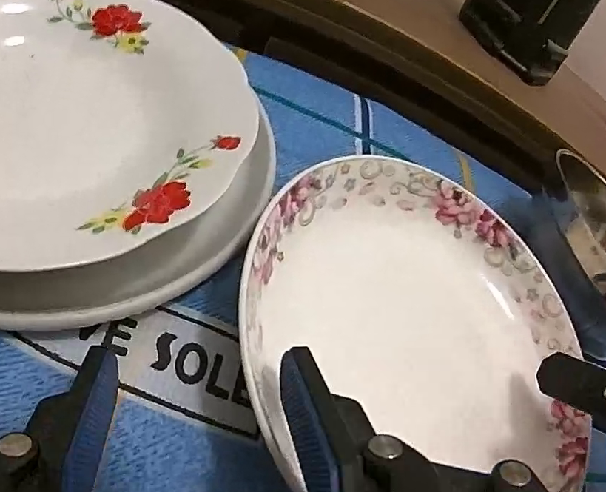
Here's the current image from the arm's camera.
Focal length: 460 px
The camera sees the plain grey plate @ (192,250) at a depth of 6 inches.
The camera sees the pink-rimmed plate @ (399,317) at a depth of 7 inches.
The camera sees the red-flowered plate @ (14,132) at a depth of 6 inches.
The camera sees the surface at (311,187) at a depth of 7 inches.
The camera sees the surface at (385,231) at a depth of 8 inches.
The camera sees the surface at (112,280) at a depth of 5 inches.
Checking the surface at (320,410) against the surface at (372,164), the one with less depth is the surface at (320,410).
